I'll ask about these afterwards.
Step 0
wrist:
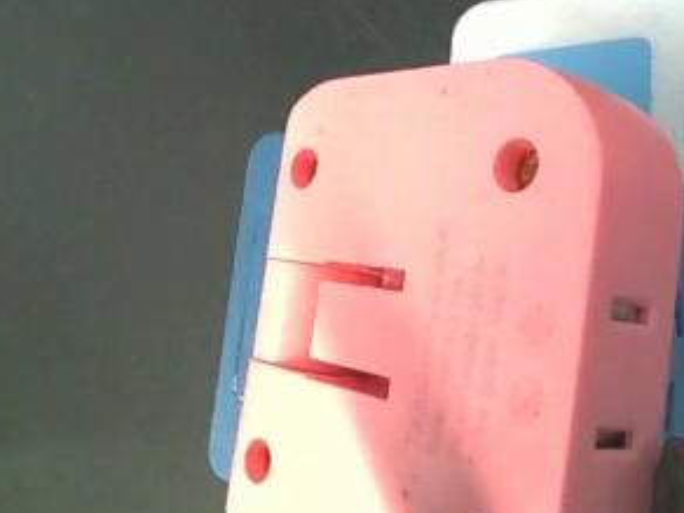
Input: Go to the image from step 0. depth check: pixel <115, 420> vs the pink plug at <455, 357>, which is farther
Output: pixel <115, 420>
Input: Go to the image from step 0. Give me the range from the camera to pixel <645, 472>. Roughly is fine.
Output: 10 cm
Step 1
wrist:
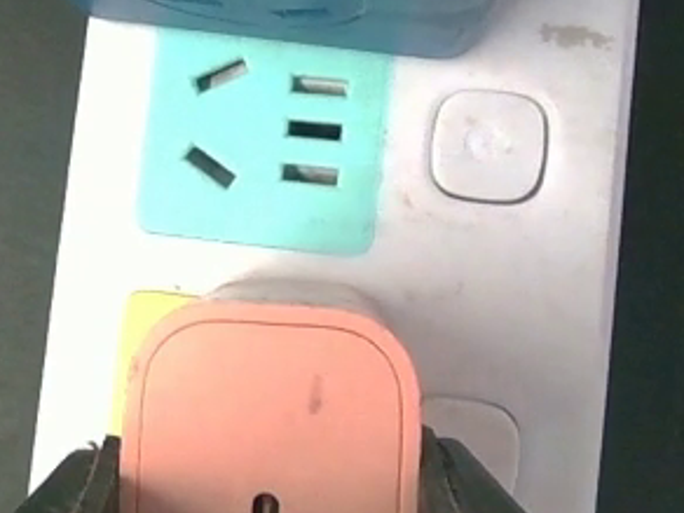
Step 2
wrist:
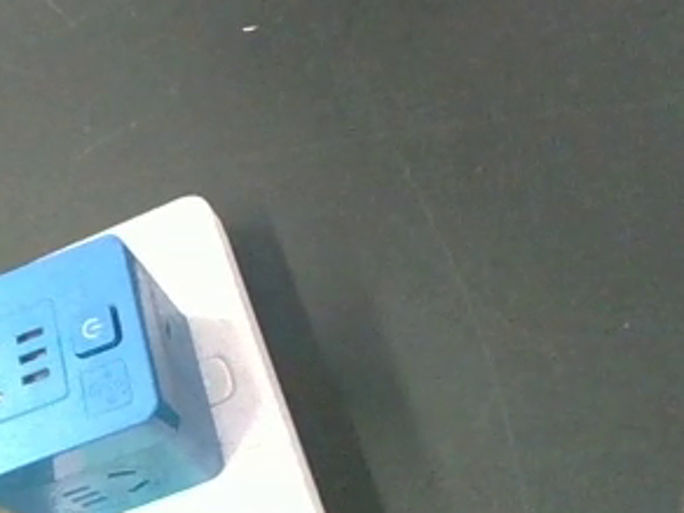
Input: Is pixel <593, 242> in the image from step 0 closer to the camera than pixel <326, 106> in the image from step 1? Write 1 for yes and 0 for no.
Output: 1
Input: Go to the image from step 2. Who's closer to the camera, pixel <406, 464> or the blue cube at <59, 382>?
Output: the blue cube at <59, 382>
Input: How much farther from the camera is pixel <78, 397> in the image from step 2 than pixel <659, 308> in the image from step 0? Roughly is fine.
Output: 14 cm
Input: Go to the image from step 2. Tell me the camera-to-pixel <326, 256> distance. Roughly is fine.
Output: 35 cm
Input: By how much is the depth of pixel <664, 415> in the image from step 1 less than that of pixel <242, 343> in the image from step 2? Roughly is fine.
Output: 15 cm
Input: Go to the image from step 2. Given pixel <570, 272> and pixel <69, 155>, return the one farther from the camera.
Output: pixel <69, 155>
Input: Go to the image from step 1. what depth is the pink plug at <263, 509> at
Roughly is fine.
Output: 9 cm
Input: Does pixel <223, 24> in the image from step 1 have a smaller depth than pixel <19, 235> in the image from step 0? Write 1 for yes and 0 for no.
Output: 1
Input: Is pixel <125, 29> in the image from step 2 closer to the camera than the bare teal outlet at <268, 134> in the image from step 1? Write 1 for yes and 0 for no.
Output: 0
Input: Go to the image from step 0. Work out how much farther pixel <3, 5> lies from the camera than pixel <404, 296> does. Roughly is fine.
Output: 28 cm
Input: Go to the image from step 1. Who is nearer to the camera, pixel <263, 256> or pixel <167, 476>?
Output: pixel <167, 476>
